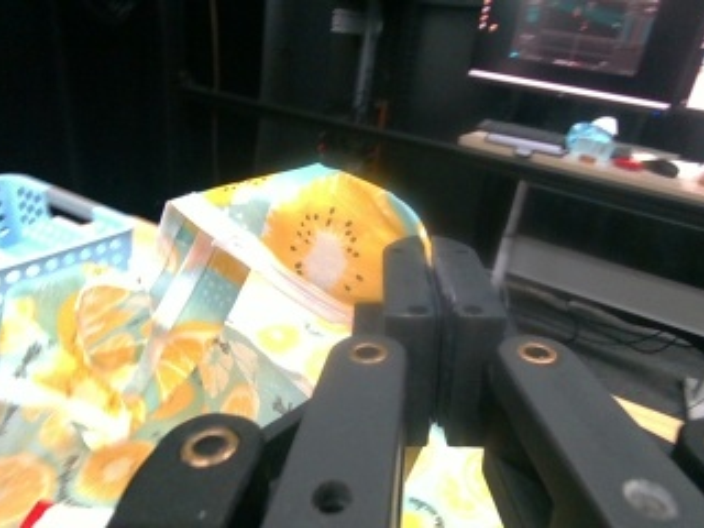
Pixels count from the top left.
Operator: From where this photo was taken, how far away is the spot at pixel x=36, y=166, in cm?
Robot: It's 133.0 centimetres away.
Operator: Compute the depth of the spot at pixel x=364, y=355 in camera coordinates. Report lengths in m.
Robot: Depth: 0.072 metres.
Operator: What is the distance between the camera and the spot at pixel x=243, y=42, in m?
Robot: Depth: 1.402 metres.
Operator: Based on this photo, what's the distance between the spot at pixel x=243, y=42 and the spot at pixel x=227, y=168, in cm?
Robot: I get 37.3 centimetres.
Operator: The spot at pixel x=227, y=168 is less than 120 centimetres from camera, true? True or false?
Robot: False.
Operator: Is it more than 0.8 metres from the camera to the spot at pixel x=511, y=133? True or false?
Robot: True.
